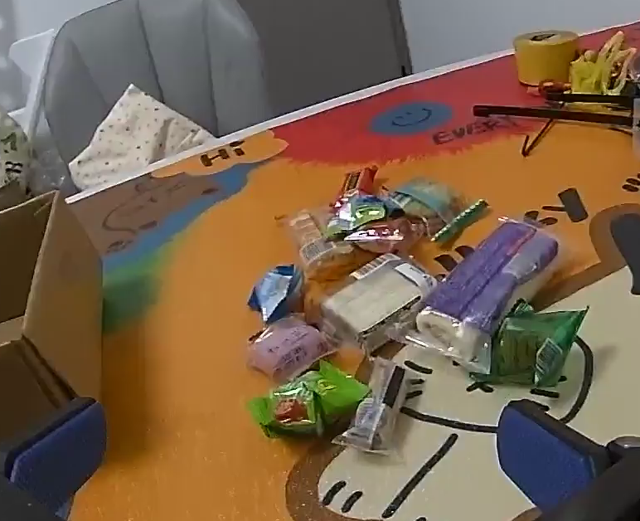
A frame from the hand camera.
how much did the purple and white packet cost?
i can't tell its price from the photo.
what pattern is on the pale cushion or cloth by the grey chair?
dots
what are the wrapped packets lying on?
a colourful painted table
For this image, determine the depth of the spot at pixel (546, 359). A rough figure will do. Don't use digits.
thirty centimetres
